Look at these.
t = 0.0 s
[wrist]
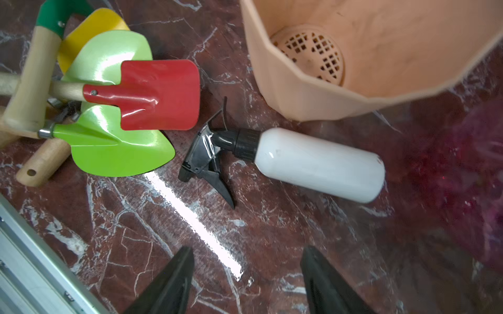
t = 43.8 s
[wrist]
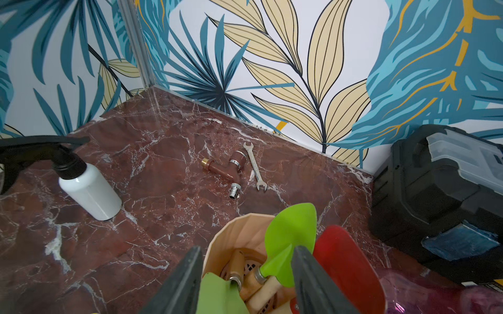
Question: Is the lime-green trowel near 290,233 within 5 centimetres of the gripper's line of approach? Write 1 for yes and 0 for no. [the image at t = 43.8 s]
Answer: 0

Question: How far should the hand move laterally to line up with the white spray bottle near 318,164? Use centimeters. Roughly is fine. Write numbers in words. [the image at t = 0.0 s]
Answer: right by six centimetres

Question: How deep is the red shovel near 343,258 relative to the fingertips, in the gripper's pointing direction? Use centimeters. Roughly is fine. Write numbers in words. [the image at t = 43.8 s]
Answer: four centimetres

